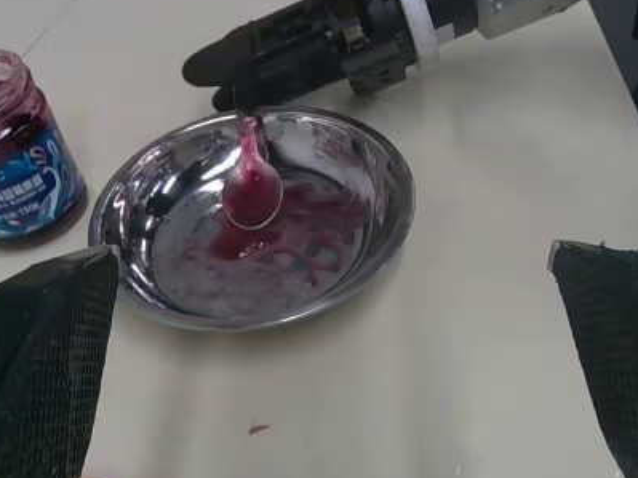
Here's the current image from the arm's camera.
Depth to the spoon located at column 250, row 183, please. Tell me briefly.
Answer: It's about 11.1 inches away.
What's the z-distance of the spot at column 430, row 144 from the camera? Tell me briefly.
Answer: The spot at column 430, row 144 sits about 12.6 inches away.
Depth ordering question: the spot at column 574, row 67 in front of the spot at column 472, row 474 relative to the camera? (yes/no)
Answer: No
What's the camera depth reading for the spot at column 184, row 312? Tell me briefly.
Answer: 9.6 inches or so.
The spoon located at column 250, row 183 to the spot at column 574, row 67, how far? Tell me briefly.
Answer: Best guess: 8.0 inches.
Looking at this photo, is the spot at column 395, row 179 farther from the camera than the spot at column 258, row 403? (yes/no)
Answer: Yes
